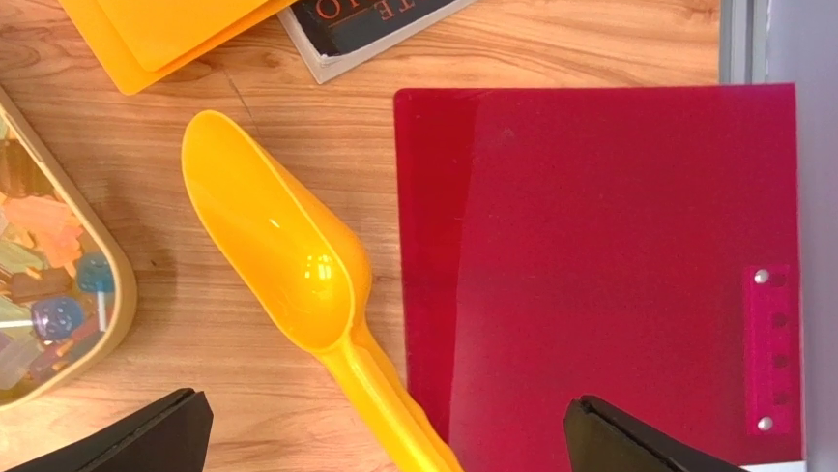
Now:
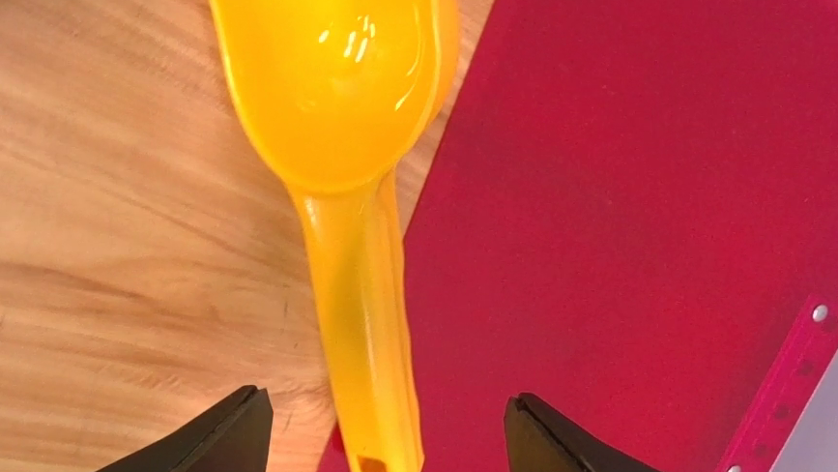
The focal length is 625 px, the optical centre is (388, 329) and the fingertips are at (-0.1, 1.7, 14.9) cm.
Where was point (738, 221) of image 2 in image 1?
[644, 246]
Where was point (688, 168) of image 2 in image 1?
[583, 231]
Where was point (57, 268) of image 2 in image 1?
[226, 440]
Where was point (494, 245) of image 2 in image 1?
[466, 335]
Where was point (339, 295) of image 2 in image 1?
[356, 399]
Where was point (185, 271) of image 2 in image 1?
[289, 419]
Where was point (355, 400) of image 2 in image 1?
[401, 458]
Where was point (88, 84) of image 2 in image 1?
[212, 345]
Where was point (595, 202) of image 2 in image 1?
[525, 281]
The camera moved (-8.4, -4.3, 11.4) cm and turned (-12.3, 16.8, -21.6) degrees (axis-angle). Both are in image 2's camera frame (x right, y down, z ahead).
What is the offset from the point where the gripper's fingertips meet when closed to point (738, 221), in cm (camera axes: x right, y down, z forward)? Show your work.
In image 1: (644, 246)
Lens distortion: small
Corrected for the turn = (644, 246) rotated by (12.3, -16.8, 21.6) degrees = (493, 183)
Parallax in x = 493 - 738 = -245 px
Pixels from centre = 493 - 388 = 105 px
Depth = (focal length * move right - pixels from centre * move ahead) / parallax = (625 * (-8.4) - 105 * 11.4) / (-245) = (-5250 - 1197) / (-245) = -6447 / (-245) = 26.3 cm
Right of the camera ~ 14.9 cm
Down from the camera ~ -4.6 cm
From the fingertips = (right, down, depth) - fingertips = (14.9, -4.6, 26.3) - (-0.1, 1.7, 14.9) = (15.0, -6.3, 11.4) cm
Is that point where the fingertips would close? no
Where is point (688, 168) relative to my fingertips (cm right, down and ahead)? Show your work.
In image 1: (583, 231)
Lens distortion: small
Corrected for the turn = (583, 231) rotated by (12.3, -16.8, 21.6) degrees = (449, 144)
Parallax in x = 449 - 688 = -239 px
Pixels from centre = 449 - 388 = 61 px
Depth = (focal length * move right - pixels from centre * move ahead) / parallax = (625 * (-8.4) - 61 * 11.4) / (-239) = (-5250 - 695.4) / (-239) = -5945.4 / (-239) = 24.9 cm
Right of the camera ~ 12.1 cm
Down from the camera ~ -6.5 cm
From the fingertips = (right, down, depth) - fingertips = (12.1, -6.5, 24.9) - (-0.1, 1.7, 14.9) = (12.2, -8.2, 10.0) cm
Is that point where the fingertips would close? no
